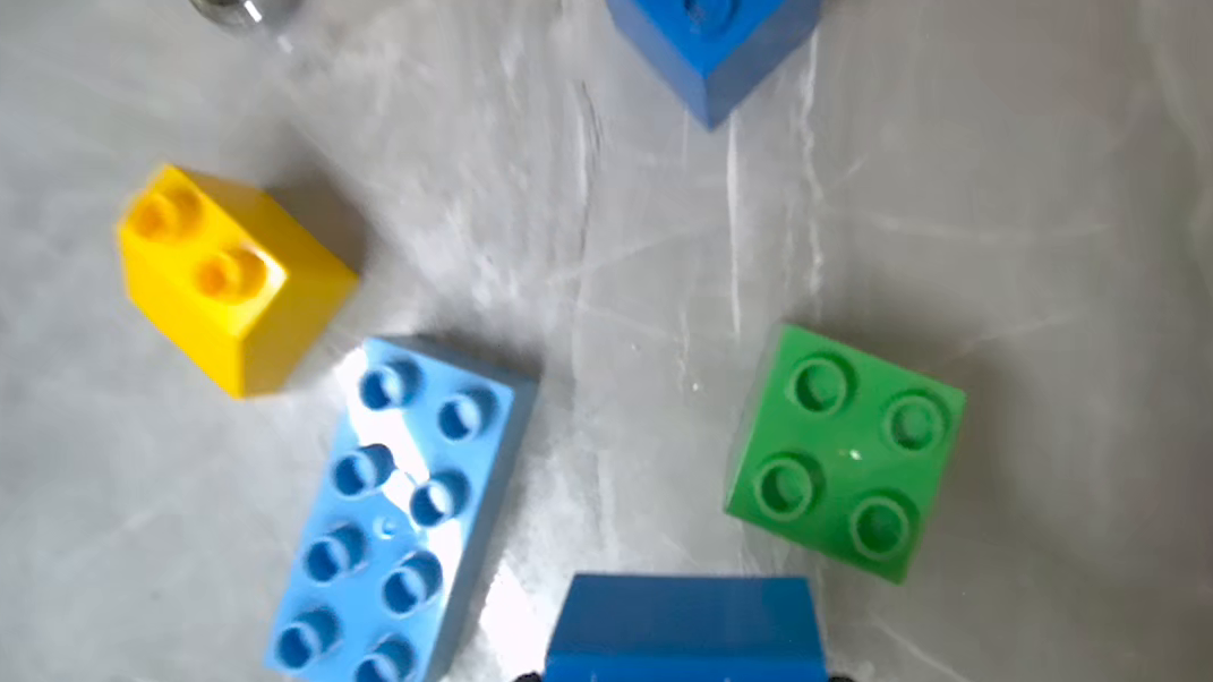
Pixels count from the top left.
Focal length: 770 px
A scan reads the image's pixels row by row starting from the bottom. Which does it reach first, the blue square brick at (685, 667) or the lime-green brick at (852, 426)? the blue square brick
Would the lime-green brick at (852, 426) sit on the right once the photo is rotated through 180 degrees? no
